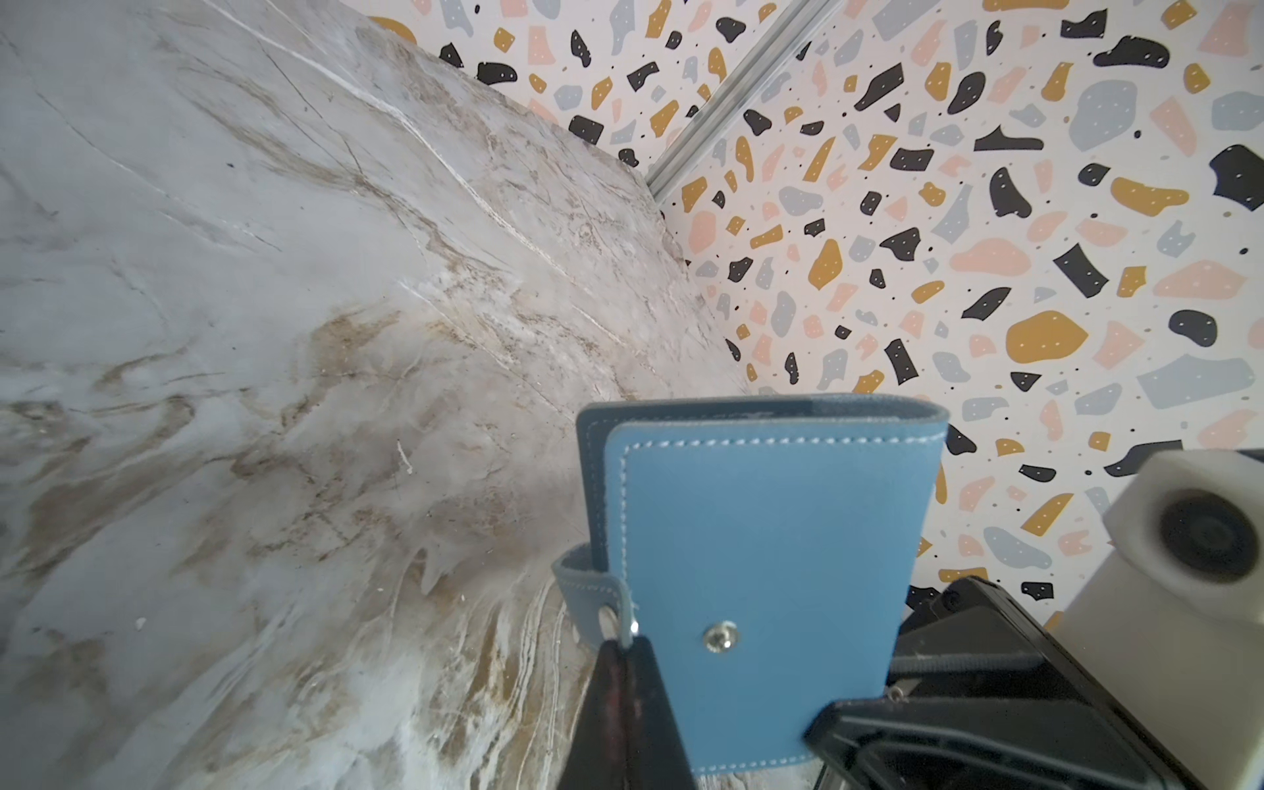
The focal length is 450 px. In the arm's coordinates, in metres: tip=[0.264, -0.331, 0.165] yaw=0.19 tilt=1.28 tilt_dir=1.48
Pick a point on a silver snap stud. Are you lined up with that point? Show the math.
Silver snap stud: at (720, 637)
Going straight down, the gripper lands at: (364, 747)
Gap right in the picture ≈ 0.023 m
Gap up in the picture ≈ 0.008 m
Picture right, in the arm's axes = (cos(yaw), sin(yaw)) = (cos(0.19), sin(0.19)) = (0.982, 0.189)
Picture up, in the arm's axes = (-sin(yaw), cos(yaw)) = (-0.189, 0.982)
Move = gap right × picture right + gap up × picture up = 0.023 × (0.982, 0.189) + 0.008 × (-0.189, 0.982) = (0.021, 0.012) m
Goal = tip + move = (0.264, -0.331) + (0.021, 0.012) = (0.285, -0.319) m
Length of the move = √(0.021² + 0.012²) = 0.024 m
Lined up (within 0.02 m)? 0.024 ≥ 0.02, so no
